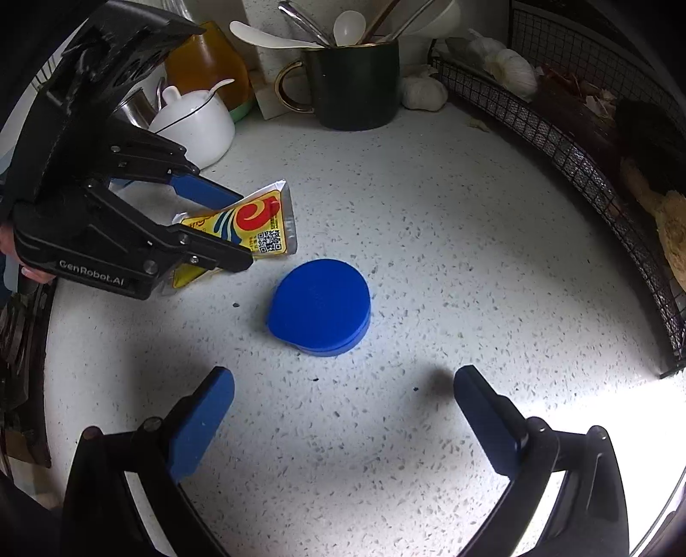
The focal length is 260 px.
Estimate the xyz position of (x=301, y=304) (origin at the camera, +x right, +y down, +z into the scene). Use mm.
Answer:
(-20, 6, 121)

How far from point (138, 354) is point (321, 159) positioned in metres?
0.213

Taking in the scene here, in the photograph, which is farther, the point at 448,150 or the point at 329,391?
the point at 448,150

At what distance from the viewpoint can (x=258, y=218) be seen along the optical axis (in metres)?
0.147

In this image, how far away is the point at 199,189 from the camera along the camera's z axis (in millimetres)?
162

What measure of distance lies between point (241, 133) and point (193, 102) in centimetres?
9.1

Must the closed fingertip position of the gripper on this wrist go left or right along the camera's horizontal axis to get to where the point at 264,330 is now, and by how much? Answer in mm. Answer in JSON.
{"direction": "left", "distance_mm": 45}

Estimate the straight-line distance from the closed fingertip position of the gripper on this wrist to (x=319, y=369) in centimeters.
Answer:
1.5

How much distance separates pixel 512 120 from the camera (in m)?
0.167

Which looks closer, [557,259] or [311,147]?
[557,259]

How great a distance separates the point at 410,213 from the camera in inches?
6.42

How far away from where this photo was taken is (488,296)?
0.427 ft

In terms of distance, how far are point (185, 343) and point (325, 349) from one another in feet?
0.310

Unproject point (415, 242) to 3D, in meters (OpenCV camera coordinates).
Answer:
(0.042, -0.030, 0.152)

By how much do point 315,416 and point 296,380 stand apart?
0.021 metres

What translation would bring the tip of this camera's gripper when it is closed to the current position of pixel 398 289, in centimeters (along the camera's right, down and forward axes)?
(2.8, -3.8, 1.0)

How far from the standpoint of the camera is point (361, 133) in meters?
0.219

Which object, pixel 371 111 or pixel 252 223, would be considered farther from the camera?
pixel 371 111

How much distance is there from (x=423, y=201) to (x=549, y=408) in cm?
15.4

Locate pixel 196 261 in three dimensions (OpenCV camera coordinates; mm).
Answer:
(-78, -16, 121)

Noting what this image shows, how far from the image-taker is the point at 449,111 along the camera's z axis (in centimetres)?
23.3

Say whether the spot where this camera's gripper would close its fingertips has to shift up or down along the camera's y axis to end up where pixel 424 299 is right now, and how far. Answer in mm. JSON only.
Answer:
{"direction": "up", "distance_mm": 32}

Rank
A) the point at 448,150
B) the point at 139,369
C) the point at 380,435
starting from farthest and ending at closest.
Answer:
the point at 448,150 → the point at 139,369 → the point at 380,435

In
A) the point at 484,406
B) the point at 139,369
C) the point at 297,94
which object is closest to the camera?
the point at 484,406

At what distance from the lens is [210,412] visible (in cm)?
8.2

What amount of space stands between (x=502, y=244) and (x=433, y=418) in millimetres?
114

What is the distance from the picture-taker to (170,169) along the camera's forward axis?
0.455 feet
